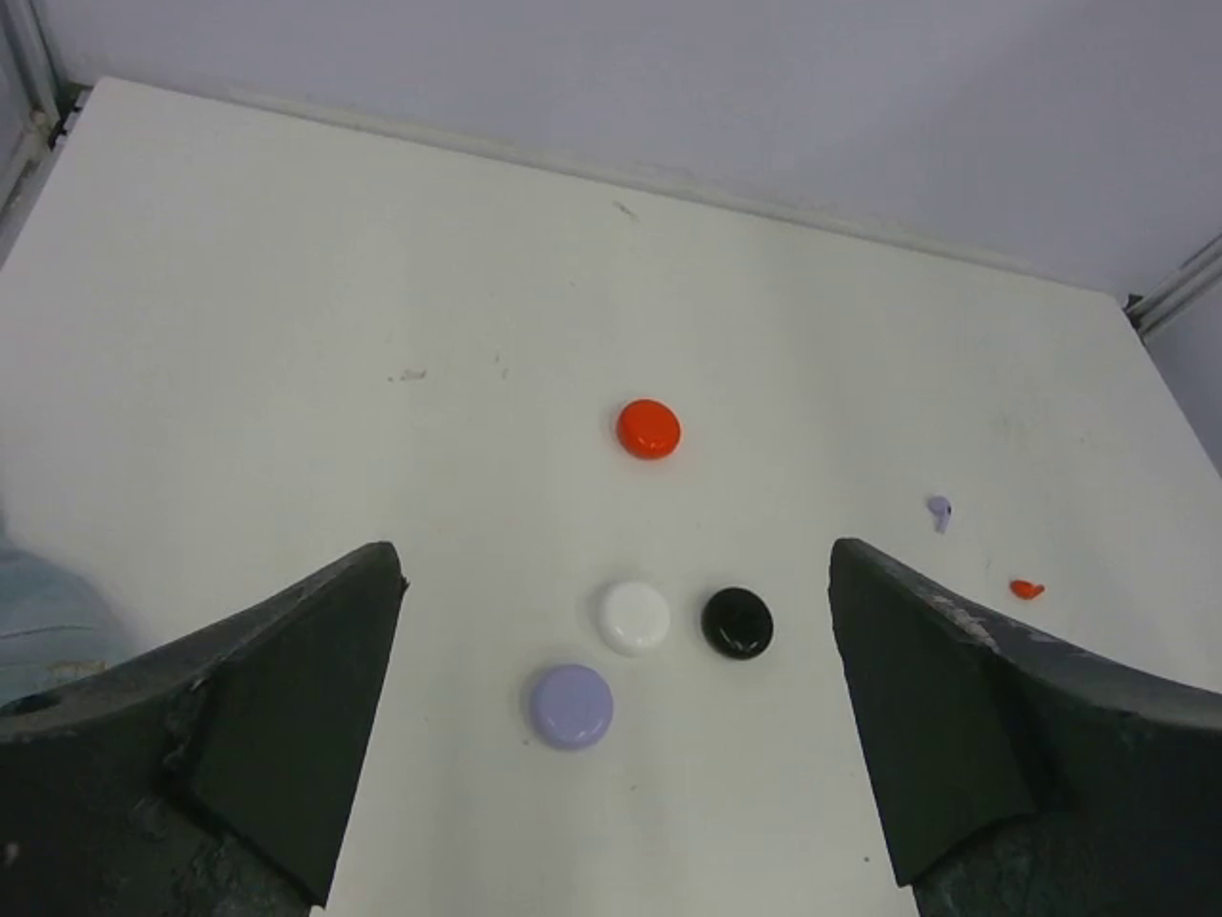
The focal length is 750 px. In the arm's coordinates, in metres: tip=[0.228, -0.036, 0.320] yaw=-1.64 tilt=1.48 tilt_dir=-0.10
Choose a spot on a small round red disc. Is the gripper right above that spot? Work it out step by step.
Small round red disc: pixel (646, 428)
Where the gripper would land: (444, 809)
Gap right in the picture: about 0.115 m
Gap up in the picture: about 0.262 m
Picture right, in the arm's axes = (cos(yaw), sin(yaw)) = (cos(-1.64), sin(-1.64)) = (-0.069, -0.998)
Picture up, in the arm's axes = (-sin(yaw), cos(yaw)) = (0.998, -0.069)
Move = gap right * picture right + gap up * picture up = 0.115 * (-0.069, -0.998) + 0.262 * (0.998, -0.069) = (0.254, -0.133) m
Target = tip + move = (0.228, -0.036) + (0.254, -0.133) = (0.482, -0.169) m
Length of the move = sqrt(0.254^2 + (-0.133)^2) = 0.287 m
Lined up (within 0.02 m)? 0.287 >= 0.02, so no
